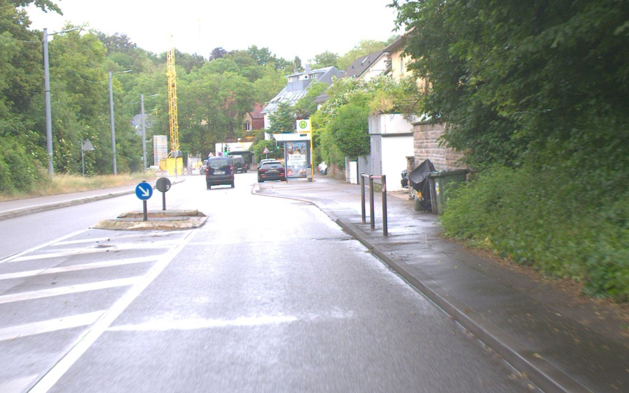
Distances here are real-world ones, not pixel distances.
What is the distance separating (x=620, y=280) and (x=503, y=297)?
4.91ft

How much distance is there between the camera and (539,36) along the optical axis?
1646cm

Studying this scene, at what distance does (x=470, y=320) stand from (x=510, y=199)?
7805 millimetres

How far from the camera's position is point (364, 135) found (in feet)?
225

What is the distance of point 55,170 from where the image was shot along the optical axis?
229 ft

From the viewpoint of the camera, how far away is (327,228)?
29771mm

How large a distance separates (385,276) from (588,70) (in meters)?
3.65

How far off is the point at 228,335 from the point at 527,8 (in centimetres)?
637

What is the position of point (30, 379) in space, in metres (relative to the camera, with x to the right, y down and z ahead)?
(-1.98, 1.26, 9.68)

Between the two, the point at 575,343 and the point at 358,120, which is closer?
the point at 575,343

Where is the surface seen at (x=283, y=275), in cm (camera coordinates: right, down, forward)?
(-40, 102, 1809)

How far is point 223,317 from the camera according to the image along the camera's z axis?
13.6 meters

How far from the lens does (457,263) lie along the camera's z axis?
18059mm

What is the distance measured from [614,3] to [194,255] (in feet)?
31.1

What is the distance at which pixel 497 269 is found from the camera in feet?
55.9

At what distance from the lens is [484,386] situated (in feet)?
31.0

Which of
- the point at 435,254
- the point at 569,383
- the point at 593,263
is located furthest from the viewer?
the point at 435,254

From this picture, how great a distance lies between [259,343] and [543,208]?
267 inches

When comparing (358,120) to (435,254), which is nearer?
(435,254)

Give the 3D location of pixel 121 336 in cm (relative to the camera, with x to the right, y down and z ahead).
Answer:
(-167, 120, 1202)

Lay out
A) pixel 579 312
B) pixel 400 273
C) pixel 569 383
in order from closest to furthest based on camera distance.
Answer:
pixel 569 383, pixel 579 312, pixel 400 273

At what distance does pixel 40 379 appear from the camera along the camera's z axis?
961cm

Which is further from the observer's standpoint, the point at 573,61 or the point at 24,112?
the point at 24,112
